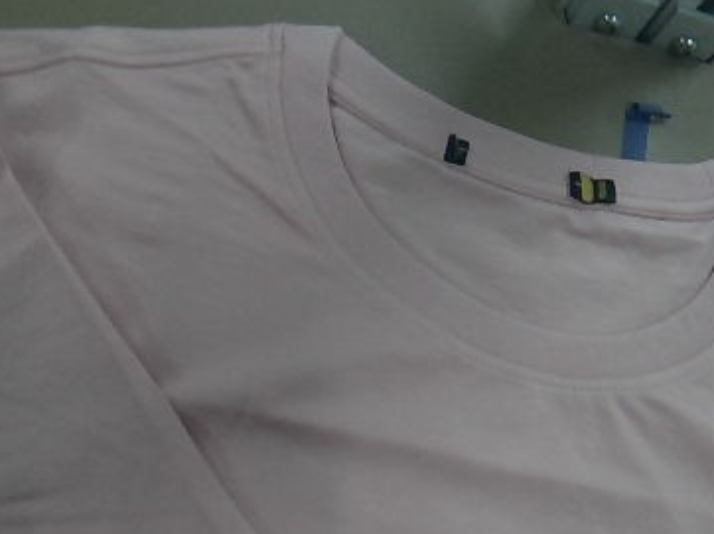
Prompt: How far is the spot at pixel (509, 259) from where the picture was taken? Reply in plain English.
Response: Around 309 mm.

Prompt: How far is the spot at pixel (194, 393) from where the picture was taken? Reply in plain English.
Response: Around 266 mm.

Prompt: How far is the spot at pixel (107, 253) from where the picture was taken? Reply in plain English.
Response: Around 278 mm.

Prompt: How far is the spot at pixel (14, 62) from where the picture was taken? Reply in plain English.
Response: Around 298 mm.

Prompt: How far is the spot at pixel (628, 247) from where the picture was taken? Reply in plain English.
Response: Around 322 mm.

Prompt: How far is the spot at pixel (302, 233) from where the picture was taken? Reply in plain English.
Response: Around 295 mm.

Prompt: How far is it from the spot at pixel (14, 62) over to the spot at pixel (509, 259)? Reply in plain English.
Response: roughly 169 mm

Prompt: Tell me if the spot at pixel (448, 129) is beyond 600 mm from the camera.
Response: no

